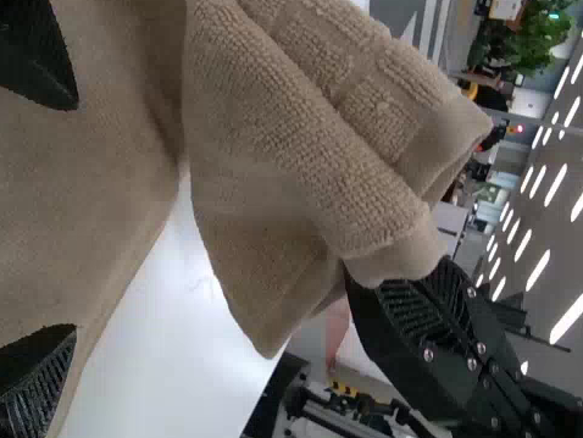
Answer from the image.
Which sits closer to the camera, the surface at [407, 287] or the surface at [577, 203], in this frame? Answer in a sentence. Of the surface at [407, 287] and the surface at [577, 203], the lower depth value goes to the surface at [407, 287].
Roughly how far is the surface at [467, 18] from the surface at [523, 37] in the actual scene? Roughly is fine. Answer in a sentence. Measured point to point, the surface at [467, 18] and the surface at [523, 37] are 2.3m apart.
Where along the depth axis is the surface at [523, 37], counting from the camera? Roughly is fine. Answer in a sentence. Relative to the camera, the surface at [523, 37] sits at a depth of 9.1m.
